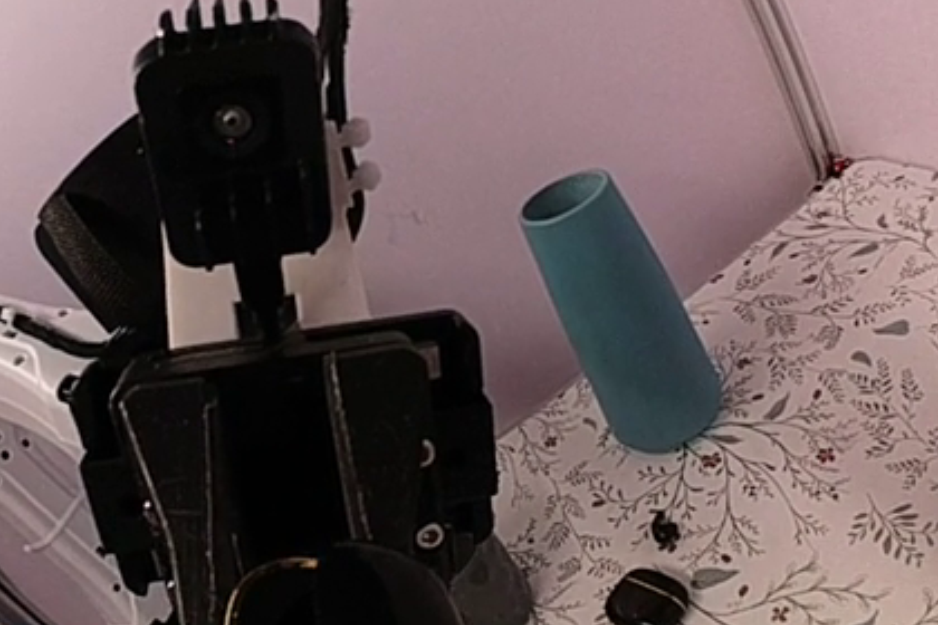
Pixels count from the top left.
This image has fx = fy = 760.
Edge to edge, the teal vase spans 3.3 inches.
